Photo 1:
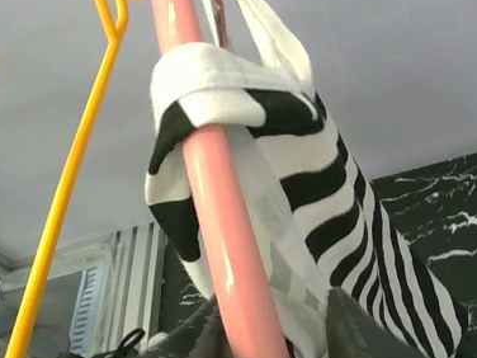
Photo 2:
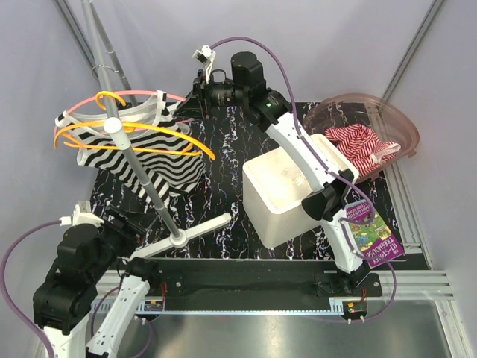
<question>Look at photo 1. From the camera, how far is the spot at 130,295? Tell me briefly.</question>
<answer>From where the picture was taken, the spot at 130,295 is about 710 millimetres away.</answer>
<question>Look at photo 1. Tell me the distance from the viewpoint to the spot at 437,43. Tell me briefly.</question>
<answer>In camera coordinates, the spot at 437,43 has a depth of 562 millimetres.</answer>
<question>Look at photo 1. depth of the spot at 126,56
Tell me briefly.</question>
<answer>The spot at 126,56 sits 587 millimetres from the camera.</answer>
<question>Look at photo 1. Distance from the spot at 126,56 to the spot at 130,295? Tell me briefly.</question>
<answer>Measured in 3D, the distance from the spot at 130,295 to the spot at 126,56 is 327 millimetres.</answer>
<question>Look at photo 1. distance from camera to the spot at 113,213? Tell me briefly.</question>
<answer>The distance between the lens and the spot at 113,213 is 782 millimetres.</answer>
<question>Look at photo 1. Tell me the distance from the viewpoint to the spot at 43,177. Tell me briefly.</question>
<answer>From where the picture was taken, the spot at 43,177 is about 724 millimetres away.</answer>
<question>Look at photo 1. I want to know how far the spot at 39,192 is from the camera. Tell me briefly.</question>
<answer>The spot at 39,192 is at a depth of 745 millimetres.</answer>
